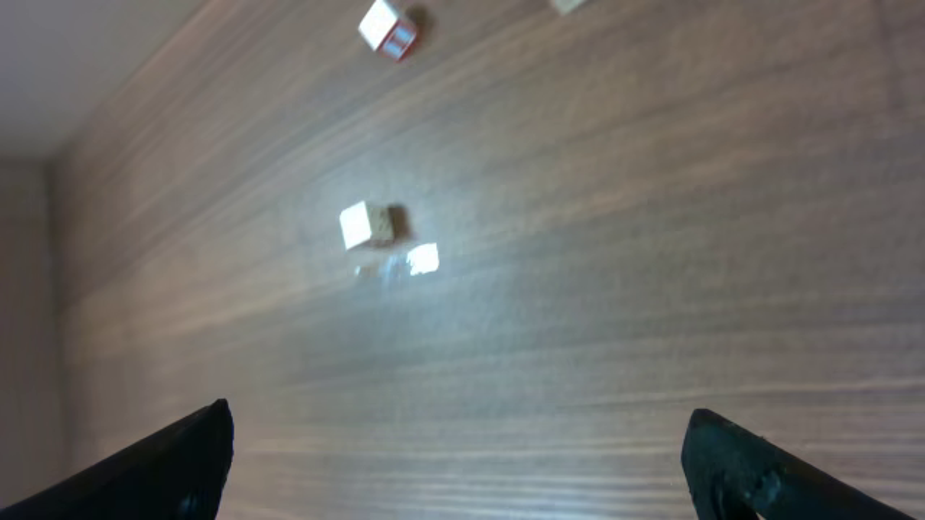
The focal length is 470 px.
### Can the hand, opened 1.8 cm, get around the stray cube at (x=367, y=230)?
No

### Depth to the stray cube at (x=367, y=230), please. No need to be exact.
38 cm

